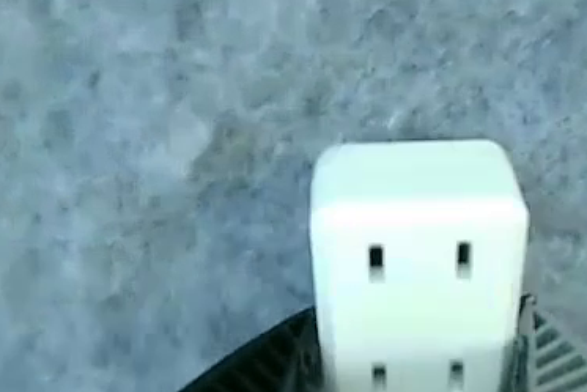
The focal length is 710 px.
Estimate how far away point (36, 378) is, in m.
0.13
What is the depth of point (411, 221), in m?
0.11
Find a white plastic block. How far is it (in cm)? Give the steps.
Pixel: (419, 224)
Edges: (316, 299), (519, 294)
Size in pixels = √((519 - 316)² + (299 - 294)²) = 203 px
Real size ≈ 3.3 cm
Distance = focal length · real size / size in pixels = 710 · 3.3 / 203 = 11.5 cm
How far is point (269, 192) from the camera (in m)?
0.12
